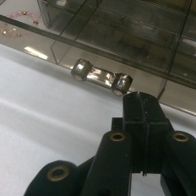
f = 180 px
<question>Tell me the distance from the viewpoint to the spot at x=144, y=92.
A) 10.1 centimeters B) 4.6 centimeters</question>
<answer>A</answer>
<question>What's the range from the camera to the spot at x=4, y=136?
A) 17.2 centimeters B) 6.9 centimeters C) 27.2 centimeters D) 10.9 centimeters</question>
<answer>A</answer>
<question>Can you tell how far the spot at x=133, y=100 is from the camera?
A) 13.8 centimeters B) 19.8 centimeters C) 6.7 centimeters D) 9.6 centimeters</question>
<answer>D</answer>
